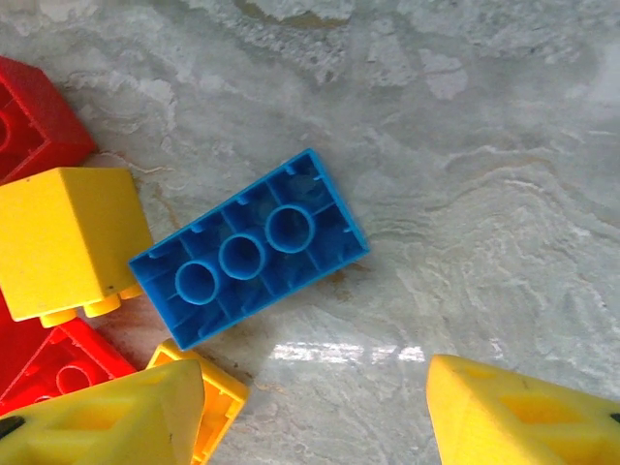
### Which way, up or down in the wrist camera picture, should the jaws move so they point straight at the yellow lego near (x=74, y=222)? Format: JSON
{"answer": "up"}

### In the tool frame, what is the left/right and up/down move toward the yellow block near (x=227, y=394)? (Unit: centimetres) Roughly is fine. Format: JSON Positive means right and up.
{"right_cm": -3, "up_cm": -2}

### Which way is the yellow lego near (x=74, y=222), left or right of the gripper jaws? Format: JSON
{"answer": "left"}

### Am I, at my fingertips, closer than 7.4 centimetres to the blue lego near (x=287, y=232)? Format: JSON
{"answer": true}

